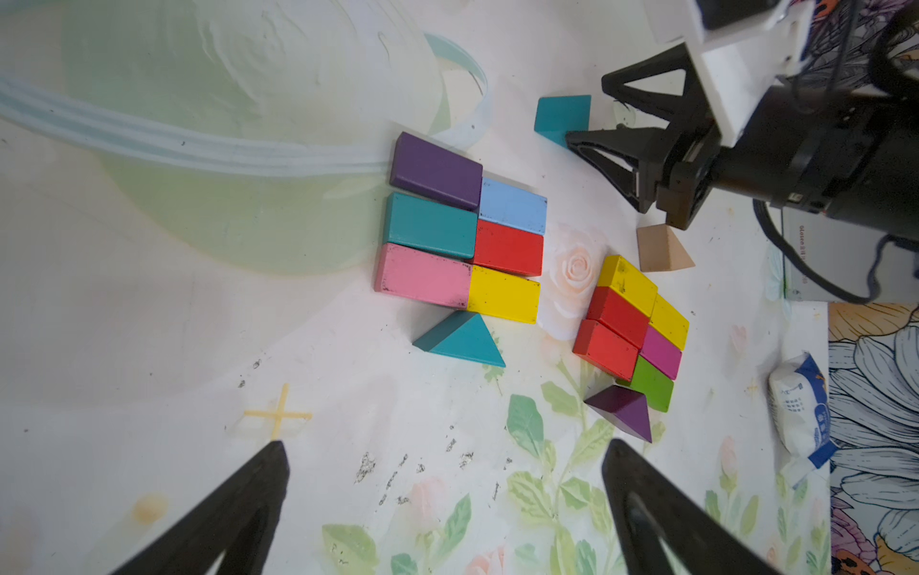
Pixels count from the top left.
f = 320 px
Operator: how much distance between gripper fingers and the teal triangle at (x=465, y=341)
No need to be exact. Tell me briefly.
Robot: I estimate 0.10 m.
Operator: Is the purple triangle at (x=624, y=409) to the gripper's left or to its right? Tell me briefly.
Robot: The answer is right.
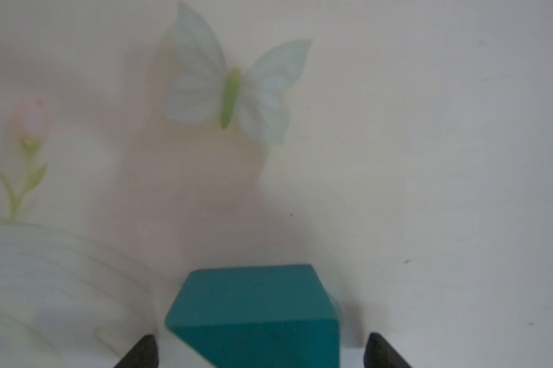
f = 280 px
Operator: how much distance between gripper fingers and the teal triangle at (x=263, y=323)
No need to be exact. Tell me briefly.
Robot: I estimate 0.03 m.
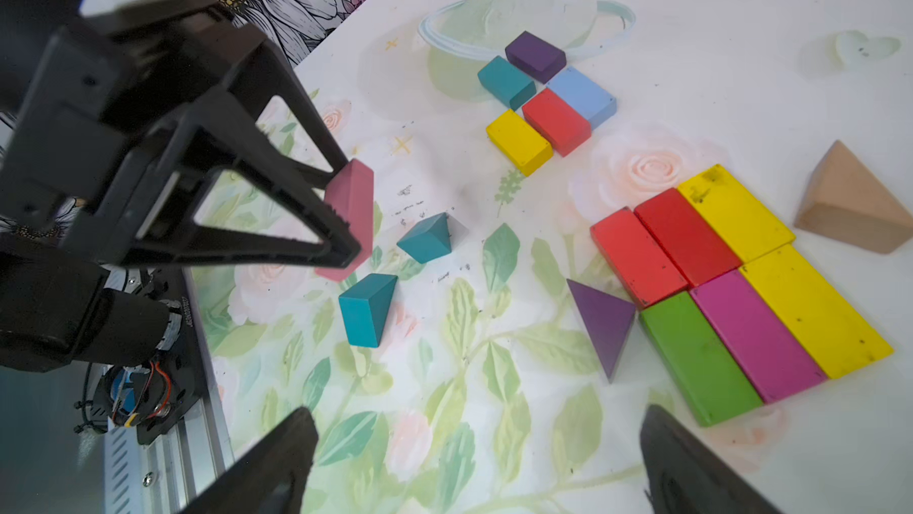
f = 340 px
Operator: how much distance between gripper fingers and the purple triangle at (x=603, y=325)
No need to be exact. Tell me briefly.
Robot: I estimate 0.12 m.
